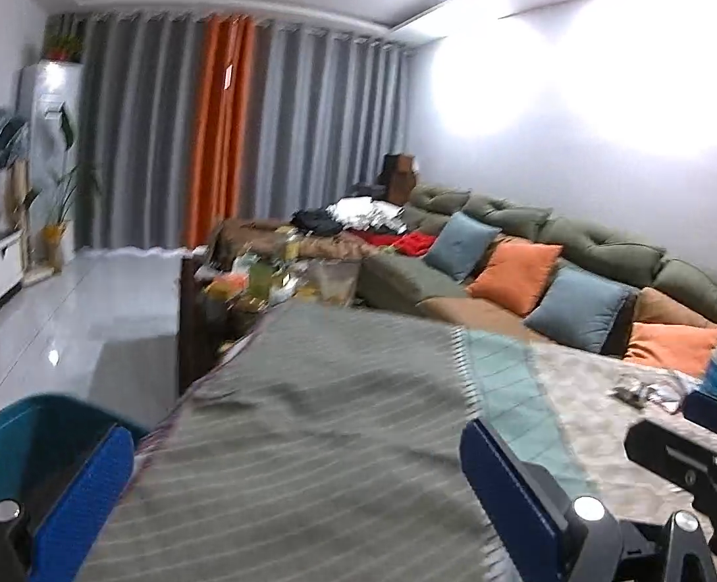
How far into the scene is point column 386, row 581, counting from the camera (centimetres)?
It's 16.5 cm away.

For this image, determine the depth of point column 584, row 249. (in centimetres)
Depth: 172.2 cm.

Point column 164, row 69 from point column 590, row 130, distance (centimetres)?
Straight line: 330.0 cm.

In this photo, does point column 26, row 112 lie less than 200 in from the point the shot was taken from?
Yes

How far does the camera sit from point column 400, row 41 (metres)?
That's 3.446 m.

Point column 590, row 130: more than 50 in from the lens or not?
Yes

